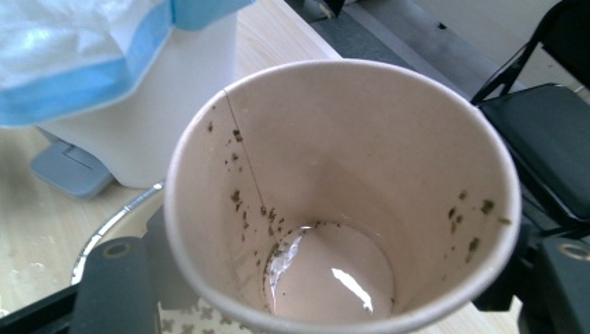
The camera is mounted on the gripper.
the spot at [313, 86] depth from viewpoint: 9.9 cm.
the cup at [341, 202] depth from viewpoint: 15.8 cm.
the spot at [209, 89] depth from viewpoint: 25.9 cm.
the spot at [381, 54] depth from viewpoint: 161.0 cm.
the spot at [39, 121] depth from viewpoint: 14.1 cm.
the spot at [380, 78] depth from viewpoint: 9.2 cm.
